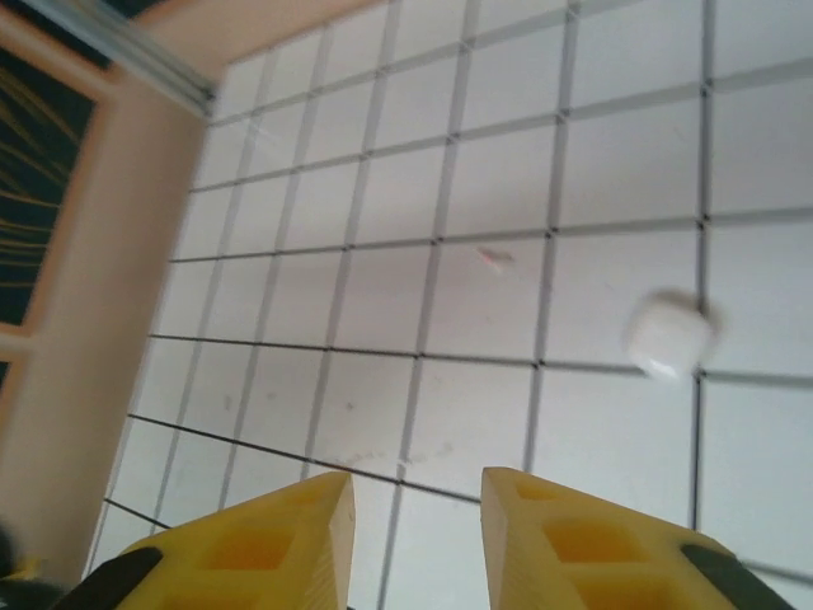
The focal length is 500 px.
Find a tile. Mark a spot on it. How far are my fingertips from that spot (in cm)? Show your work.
Where the fingertips would meet: pixel (417, 495), depth ≈ 9.3 cm
Tile: pixel (605, 273), depth ≈ 34.6 cm
Forward = object depth − fingertip depth = 34.6 − 9.3 = 25.3 cm
Right of the fingertips ≈ 13.6 cm
Down from the fingertips ≈ -6.0 cm
Distance = √(forward² + right² + down²) = √(25.3² + 13.6² + (-6.0)²) = 29.3 cm
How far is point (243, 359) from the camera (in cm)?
52.8
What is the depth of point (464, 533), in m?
0.350
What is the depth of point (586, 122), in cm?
38.5
